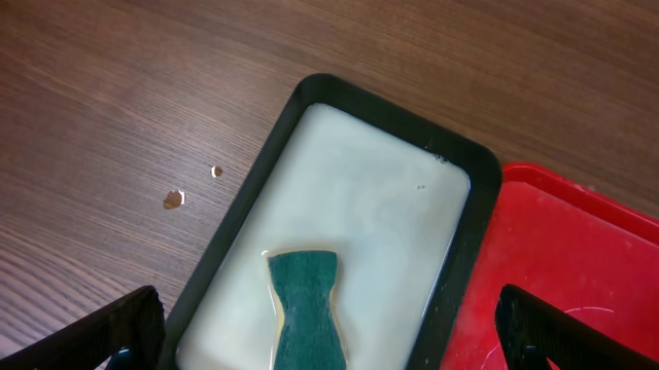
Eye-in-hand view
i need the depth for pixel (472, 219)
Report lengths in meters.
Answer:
Looking through the camera, pixel (472, 219) is about 0.284 m away.
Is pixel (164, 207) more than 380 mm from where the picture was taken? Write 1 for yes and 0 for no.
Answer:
0
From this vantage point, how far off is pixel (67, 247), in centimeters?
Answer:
In this image, the depth of pixel (67, 247) is roughly 27.3 cm.
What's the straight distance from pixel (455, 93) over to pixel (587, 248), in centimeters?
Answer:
As the crow flies, pixel (455, 93) to pixel (587, 248) is 19.1 cm.
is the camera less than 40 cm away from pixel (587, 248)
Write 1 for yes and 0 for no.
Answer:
1
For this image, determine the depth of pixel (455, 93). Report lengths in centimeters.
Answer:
In this image, the depth of pixel (455, 93) is roughly 33.8 cm.
